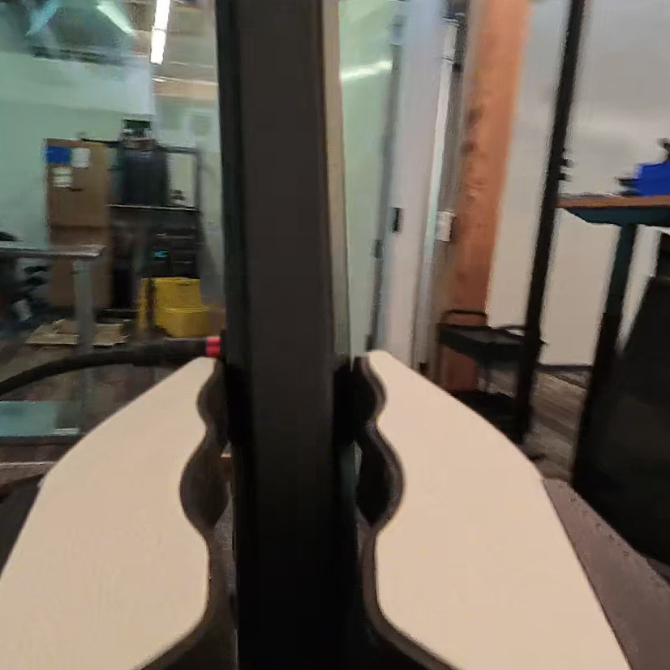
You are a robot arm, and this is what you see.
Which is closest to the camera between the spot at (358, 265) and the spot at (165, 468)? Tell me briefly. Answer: Should be the spot at (165, 468).
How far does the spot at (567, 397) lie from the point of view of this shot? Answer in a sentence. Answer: The depth is 4.60 metres.
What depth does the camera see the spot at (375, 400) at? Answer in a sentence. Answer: Its depth is about 0.11 metres.
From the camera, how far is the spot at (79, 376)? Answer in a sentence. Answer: That's 4.21 metres.
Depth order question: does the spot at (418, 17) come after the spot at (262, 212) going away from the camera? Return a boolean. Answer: true
